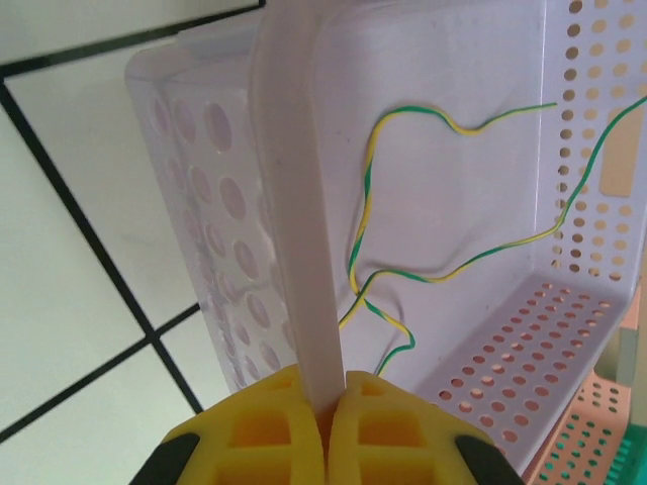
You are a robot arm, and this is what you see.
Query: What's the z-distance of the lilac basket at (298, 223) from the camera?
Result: About 62 millimeters.
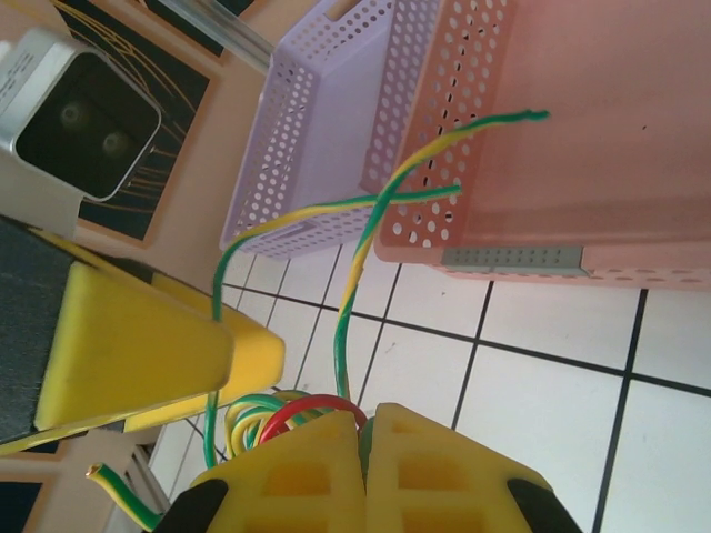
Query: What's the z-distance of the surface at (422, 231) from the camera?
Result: About 328 millimeters.
